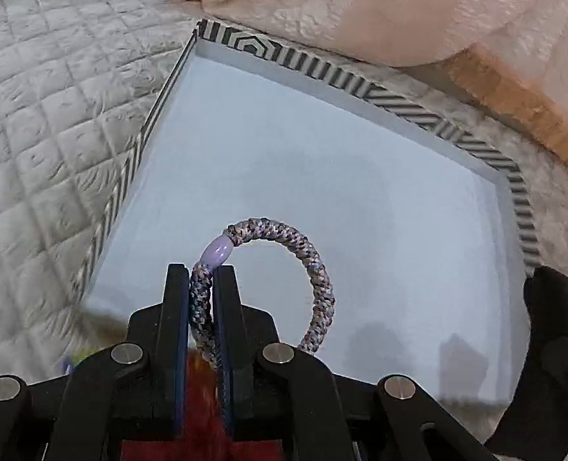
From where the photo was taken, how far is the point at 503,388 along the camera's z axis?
27.0 centimetres

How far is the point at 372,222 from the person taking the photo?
0.919 ft

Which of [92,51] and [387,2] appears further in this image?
[387,2]

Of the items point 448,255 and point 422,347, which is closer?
point 422,347

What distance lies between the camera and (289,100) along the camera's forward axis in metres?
0.30

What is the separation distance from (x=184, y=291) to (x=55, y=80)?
22.9 cm

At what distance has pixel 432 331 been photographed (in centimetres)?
26.3

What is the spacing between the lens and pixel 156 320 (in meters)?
0.09

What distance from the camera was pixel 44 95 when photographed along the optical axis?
22.9 cm

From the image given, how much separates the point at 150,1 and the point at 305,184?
0.772ft

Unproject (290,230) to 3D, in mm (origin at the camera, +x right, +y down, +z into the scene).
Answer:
(2, 0, 138)

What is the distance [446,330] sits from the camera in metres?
0.27

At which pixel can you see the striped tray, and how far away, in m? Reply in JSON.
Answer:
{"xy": [337, 73], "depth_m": 0.297}

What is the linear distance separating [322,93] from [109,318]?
235 mm

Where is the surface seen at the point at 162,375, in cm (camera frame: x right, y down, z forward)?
(-2.4, 3.1, 7.5)

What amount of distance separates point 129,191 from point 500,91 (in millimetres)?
394

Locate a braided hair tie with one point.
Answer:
[270,278]

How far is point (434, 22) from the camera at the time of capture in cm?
31.6

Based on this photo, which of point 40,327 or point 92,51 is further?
point 92,51
